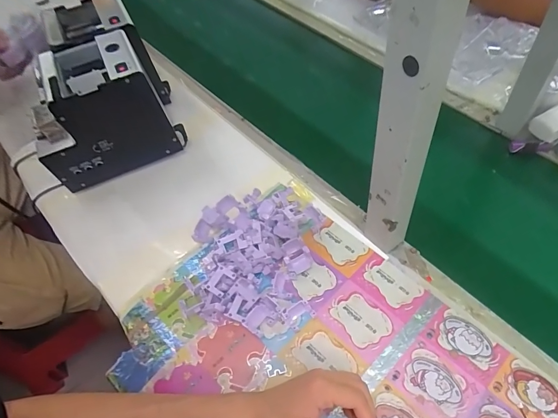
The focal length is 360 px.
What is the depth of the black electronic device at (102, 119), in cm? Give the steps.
Endpoints: (37, 136), (168, 88)
Physical size: about 22.1 cm
Size in the image = sqrt((168 - 37)^2 + (136 - 88)^2) = 140 px
Distance from the camera = focal length * physical size / size in the image = 360 * 22.1 / 140 = 56.8 cm
